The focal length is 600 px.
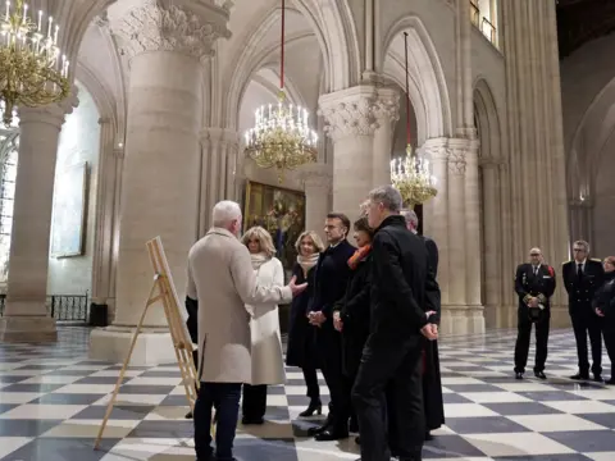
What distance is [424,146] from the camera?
16187 mm

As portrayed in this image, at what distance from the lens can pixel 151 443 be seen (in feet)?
11.3

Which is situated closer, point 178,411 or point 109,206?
point 178,411

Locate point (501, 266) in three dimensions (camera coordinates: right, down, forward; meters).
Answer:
(6.23, 1.17, 19.20)

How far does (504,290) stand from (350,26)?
1047cm

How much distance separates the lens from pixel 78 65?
61.2ft

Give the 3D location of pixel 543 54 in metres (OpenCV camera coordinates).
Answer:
(8.48, -6.32, 21.45)

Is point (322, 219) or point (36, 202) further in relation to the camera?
point (322, 219)

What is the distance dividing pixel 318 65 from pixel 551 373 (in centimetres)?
1519

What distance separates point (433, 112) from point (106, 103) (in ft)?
34.3

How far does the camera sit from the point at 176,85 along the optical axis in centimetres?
749

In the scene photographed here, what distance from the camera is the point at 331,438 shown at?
363 centimetres

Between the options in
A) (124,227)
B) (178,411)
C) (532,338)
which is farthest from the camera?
(532,338)

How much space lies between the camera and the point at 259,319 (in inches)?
141

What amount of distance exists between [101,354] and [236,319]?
4.86 m

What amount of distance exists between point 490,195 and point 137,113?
14.5 m

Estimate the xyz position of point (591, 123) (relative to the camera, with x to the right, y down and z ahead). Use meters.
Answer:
(13.26, -5.00, 27.94)

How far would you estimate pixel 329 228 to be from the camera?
3.85 meters

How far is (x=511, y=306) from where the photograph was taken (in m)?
18.8

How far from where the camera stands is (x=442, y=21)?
16297mm

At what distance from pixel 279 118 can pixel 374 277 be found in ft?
32.2

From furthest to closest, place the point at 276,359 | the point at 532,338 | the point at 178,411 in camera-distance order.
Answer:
the point at 532,338 > the point at 178,411 > the point at 276,359

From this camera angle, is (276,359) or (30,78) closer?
(276,359)
